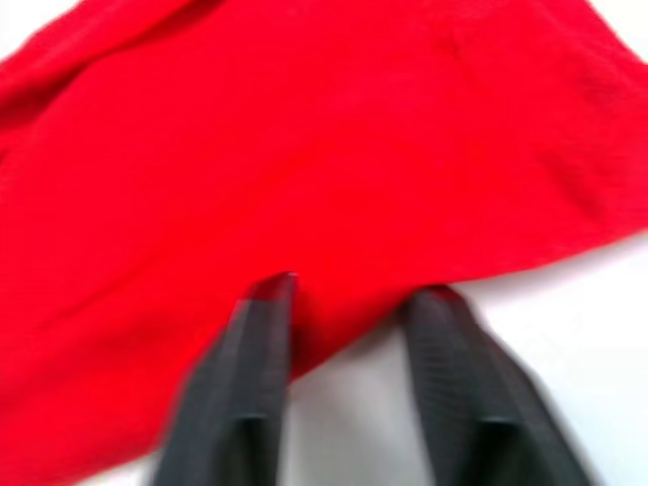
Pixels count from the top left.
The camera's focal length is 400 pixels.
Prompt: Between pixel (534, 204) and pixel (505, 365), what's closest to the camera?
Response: Pixel (505, 365).

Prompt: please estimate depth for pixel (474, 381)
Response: 0.062 m.

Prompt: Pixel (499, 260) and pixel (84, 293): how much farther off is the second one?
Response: 0.033 m.

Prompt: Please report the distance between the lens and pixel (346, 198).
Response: 0.102 m.

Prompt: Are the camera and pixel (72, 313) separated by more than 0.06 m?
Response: Yes.

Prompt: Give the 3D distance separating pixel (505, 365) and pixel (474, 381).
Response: 0.007 m.

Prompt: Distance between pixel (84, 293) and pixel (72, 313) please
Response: 0.007 m.

